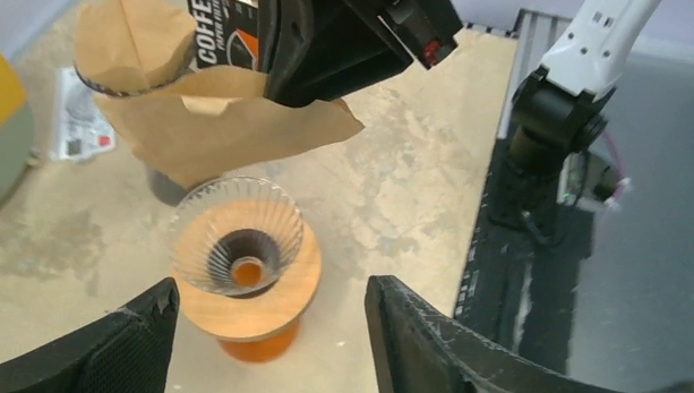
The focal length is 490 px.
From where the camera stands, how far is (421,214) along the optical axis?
577mm

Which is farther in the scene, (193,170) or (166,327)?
(193,170)

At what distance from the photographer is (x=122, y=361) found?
93 millimetres

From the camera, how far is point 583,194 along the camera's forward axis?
590 millimetres

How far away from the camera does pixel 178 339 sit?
0.481 meters

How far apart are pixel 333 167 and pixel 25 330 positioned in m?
0.387

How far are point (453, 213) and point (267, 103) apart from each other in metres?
0.400

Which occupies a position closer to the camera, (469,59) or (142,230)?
(142,230)

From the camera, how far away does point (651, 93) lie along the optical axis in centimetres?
69.0

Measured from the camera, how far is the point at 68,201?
56.4 cm

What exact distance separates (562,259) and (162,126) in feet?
1.538

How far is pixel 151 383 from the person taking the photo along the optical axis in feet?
0.363

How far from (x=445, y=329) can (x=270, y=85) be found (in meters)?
0.146

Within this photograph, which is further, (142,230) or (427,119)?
(427,119)

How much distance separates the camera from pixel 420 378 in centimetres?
9.8

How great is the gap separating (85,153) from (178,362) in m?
0.309

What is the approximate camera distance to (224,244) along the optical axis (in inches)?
15.18

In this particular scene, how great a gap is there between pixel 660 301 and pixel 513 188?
0.185 meters

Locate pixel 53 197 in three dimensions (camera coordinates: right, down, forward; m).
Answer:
(-0.360, 0.001, 0.566)

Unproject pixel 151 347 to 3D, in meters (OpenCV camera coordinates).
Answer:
(-0.046, 0.036, 0.111)

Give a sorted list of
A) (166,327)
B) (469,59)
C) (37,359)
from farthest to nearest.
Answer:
(469,59) → (166,327) → (37,359)

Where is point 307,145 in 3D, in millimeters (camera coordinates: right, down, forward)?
(-21, -27, 257)

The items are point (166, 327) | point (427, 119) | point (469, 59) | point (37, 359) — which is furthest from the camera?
point (469, 59)
